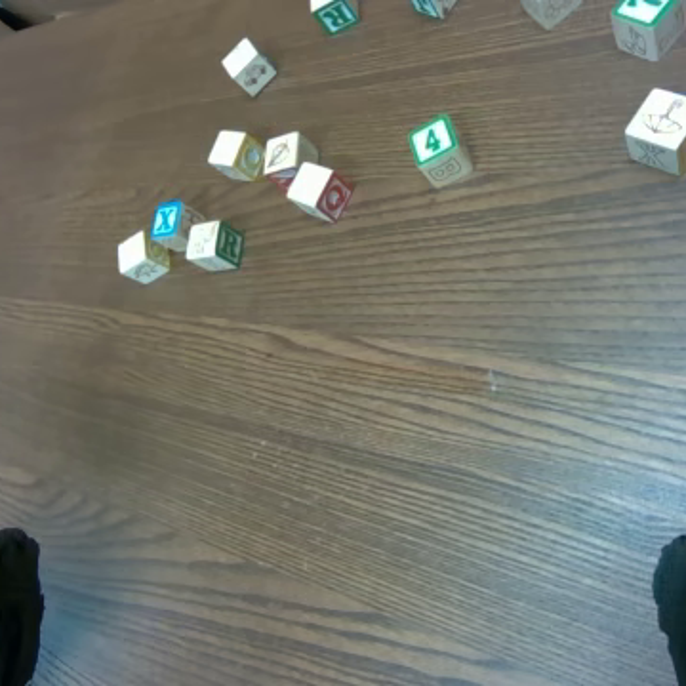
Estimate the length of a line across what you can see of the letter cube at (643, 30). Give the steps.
Real size: about 3.8 cm
Opposite edges: (614, 30), (683, 30)
Size in pixels = 683 - 614 = 69 px
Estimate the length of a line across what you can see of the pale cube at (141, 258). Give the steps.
Real size: about 4.2 cm
Opposite edges: (124, 241), (159, 276)
Size in pixels = sqrt((159 - 124)^2 + (276 - 241)^2) = 49 px
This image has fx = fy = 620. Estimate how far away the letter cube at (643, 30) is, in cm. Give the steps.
Depth = focal length * real size / size in pixels = 620 * 3.8 / 69 = 34.1 cm
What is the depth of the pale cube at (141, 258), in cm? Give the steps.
Depth = focal length * real size / size in pixels = 620 * 4.2 / 49 = 53.1 cm
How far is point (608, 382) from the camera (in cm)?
33.0
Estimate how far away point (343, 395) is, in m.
0.41
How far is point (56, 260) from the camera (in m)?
0.63
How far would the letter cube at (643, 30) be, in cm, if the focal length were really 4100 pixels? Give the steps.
Depth = focal length * real size / size in pixels = 4100 * 3.8 / 69 = 225.8 cm
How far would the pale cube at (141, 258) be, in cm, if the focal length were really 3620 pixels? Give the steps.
Depth = focal length * real size / size in pixels = 3620 * 4.2 / 49 = 310.3 cm
